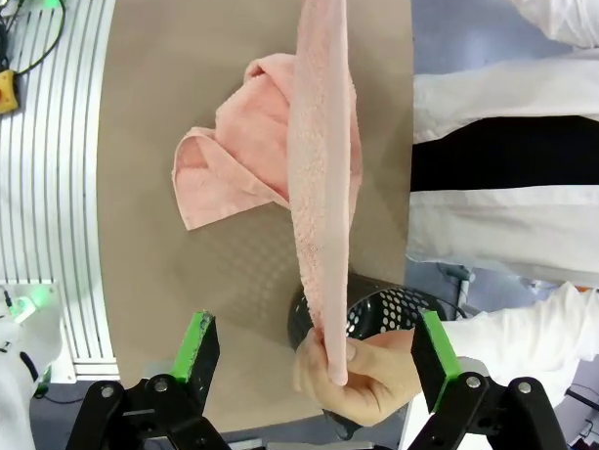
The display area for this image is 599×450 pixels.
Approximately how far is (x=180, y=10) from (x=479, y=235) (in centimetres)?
65.1

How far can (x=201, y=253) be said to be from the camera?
1.907 ft

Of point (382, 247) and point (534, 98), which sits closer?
point (534, 98)

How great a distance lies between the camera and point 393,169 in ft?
2.258

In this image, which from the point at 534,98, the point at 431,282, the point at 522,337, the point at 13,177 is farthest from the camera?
the point at 431,282

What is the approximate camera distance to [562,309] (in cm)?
37.4

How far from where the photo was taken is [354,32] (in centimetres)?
61.7

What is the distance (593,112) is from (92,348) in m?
1.006

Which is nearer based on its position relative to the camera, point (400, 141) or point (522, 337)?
point (522, 337)

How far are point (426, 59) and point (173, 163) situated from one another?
66.57 inches

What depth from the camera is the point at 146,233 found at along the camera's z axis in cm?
54.4

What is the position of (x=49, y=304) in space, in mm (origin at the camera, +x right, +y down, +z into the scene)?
(-527, 166, 599)

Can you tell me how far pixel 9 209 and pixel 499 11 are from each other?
2.836 m

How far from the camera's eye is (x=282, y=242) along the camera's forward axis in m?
0.629

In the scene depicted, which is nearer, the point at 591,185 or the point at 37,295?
the point at 591,185

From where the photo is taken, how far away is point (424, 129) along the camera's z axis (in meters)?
0.661

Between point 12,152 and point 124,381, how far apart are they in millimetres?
513

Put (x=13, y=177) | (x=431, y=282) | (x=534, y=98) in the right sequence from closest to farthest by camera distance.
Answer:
(x=534, y=98)
(x=13, y=177)
(x=431, y=282)

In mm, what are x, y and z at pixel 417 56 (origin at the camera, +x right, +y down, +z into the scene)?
(639, -916, 1695)

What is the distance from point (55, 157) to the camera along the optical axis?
581 mm

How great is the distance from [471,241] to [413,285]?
1386 mm

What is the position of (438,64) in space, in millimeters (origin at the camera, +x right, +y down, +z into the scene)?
(780, -909, 1747)

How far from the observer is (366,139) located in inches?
25.90
